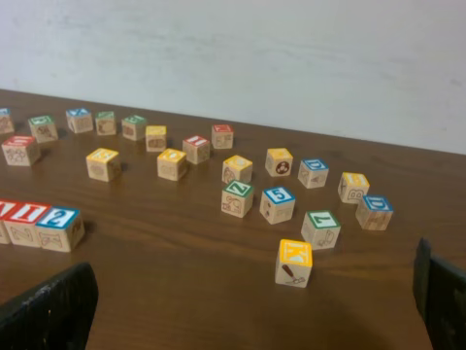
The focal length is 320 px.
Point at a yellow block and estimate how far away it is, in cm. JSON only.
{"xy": [293, 259], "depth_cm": 29.0}
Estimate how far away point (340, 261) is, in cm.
33.6
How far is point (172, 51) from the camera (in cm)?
57.3
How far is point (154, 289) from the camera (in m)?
0.278
